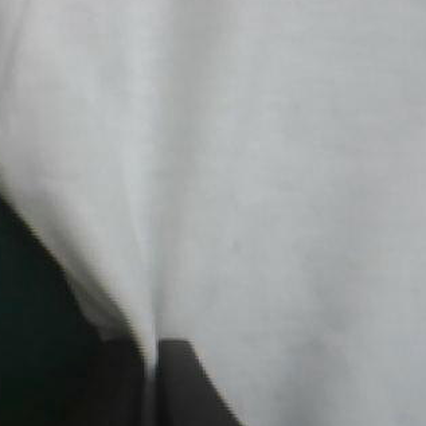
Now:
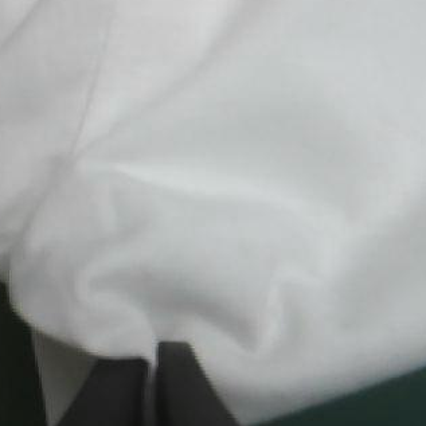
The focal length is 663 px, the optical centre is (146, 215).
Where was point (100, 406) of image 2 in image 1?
on the gripper
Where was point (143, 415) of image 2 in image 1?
on the gripper
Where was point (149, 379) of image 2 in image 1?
on the gripper
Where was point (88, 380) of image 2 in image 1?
on the gripper
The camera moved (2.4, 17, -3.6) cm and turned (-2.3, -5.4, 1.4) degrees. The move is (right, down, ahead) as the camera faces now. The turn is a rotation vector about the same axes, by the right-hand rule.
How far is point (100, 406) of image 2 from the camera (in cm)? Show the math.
In image 1: it moves with the camera, so can't triangulate
Depth by eye ≈ 9.2 cm
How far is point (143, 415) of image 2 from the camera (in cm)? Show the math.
In image 1: it moves with the camera, so can't triangulate
Depth by eye ≈ 10.5 cm
